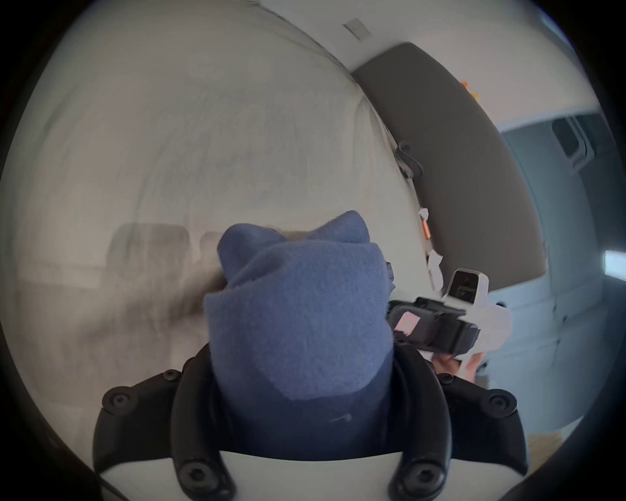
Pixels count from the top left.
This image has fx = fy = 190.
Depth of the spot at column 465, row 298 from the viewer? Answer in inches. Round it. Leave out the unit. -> 6
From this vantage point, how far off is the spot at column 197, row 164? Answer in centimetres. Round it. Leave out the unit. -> 10
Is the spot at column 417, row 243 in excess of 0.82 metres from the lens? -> nope
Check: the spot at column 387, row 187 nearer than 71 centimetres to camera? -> yep
